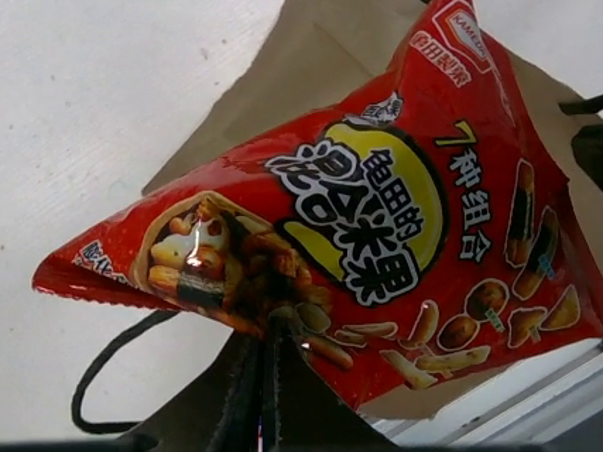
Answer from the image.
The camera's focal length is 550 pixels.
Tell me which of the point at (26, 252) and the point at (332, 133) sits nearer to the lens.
point at (332, 133)
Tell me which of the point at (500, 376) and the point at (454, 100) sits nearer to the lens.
point at (454, 100)
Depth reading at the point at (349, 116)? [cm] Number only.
12.7
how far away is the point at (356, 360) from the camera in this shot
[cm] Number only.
13.7
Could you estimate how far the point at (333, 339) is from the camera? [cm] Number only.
13.2
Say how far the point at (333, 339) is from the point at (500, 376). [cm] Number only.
32.4
